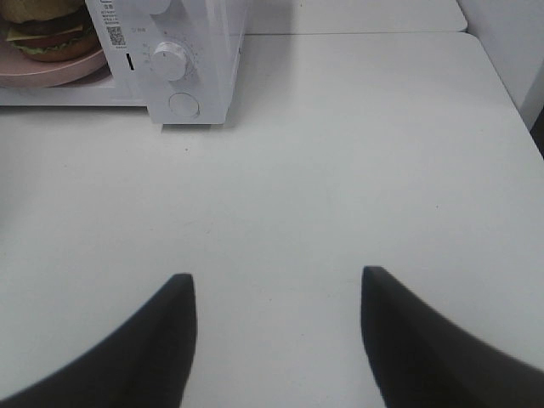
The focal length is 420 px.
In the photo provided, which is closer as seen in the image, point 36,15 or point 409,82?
point 36,15

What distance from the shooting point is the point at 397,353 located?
93 millimetres

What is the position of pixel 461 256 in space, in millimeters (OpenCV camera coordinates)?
(183, 65, 413)

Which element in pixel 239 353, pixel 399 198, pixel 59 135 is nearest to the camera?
pixel 239 353

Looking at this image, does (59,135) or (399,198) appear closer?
(399,198)

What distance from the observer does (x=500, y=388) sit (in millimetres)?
63

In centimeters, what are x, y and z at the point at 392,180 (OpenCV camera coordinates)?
(13.5, -0.9, 47.8)

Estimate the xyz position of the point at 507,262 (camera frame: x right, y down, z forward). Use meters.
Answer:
(0.223, 0.070, 0.407)

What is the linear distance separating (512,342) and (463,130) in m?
0.268

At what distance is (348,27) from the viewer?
0.701m

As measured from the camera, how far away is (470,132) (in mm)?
528

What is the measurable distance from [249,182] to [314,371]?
8.43 inches

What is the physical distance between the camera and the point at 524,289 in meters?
0.388

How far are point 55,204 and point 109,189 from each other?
5.7cm

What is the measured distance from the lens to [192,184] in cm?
48.2

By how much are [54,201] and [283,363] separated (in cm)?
30.5

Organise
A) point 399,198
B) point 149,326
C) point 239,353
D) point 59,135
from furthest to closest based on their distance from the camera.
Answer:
1. point 59,135
2. point 399,198
3. point 239,353
4. point 149,326

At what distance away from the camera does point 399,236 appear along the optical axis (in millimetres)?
429

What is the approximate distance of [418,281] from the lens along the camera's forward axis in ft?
1.299

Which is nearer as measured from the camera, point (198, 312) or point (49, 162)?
point (198, 312)

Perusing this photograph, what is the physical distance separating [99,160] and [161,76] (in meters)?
0.130

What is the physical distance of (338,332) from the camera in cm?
36.6

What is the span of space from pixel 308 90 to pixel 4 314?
0.436 meters
